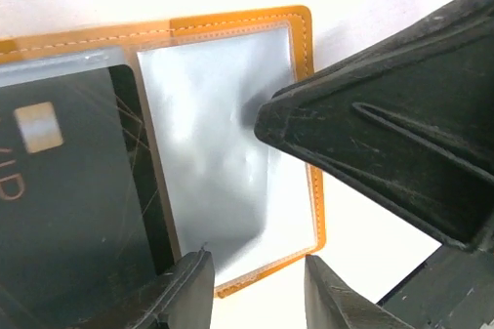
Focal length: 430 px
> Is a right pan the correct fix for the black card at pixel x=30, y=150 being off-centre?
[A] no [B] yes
A
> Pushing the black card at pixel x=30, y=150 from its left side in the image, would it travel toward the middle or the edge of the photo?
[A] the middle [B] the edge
A
